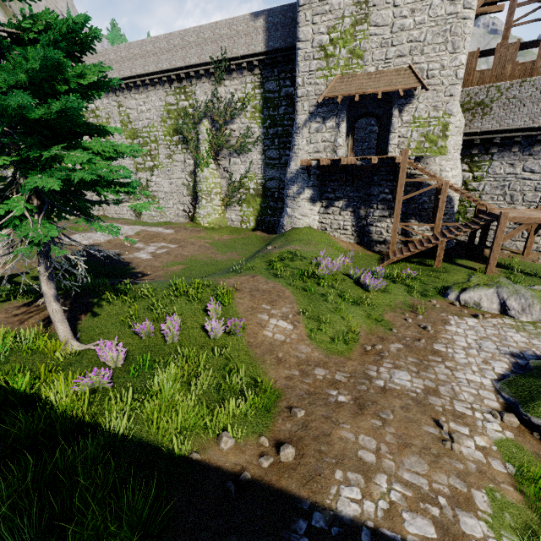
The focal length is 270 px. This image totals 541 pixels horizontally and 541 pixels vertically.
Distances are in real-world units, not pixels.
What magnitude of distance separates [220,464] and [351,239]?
17745 mm

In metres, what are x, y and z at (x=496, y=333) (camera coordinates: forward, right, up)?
(9.56, 7.99, -2.23)

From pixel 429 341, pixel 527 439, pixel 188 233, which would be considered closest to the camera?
pixel 527 439

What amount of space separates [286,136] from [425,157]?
10.8 meters

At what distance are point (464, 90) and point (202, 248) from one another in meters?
20.2

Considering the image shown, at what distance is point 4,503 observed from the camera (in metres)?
3.23

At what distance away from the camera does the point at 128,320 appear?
9.26 m

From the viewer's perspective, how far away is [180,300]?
1006cm

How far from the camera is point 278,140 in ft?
74.7

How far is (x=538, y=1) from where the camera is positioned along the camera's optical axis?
1534 centimetres

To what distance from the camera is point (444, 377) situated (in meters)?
7.41

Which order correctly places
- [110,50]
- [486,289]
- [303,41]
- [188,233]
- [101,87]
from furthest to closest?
[110,50] > [188,233] > [303,41] > [486,289] > [101,87]

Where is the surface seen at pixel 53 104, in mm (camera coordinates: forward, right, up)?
(5293, -4243, 3250)

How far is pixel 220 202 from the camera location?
1031 inches

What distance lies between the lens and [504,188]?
57.5 ft

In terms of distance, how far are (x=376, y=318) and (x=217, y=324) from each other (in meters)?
5.94

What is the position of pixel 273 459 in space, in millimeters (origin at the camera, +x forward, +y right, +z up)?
(4836, 53, -3378)

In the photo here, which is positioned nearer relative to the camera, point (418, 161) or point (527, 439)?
point (527, 439)

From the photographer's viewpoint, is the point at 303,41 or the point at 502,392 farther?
the point at 303,41

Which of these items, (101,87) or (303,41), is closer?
(101,87)

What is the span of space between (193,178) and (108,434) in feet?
84.9

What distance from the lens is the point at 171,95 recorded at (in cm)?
2500

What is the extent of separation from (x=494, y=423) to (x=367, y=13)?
827 inches
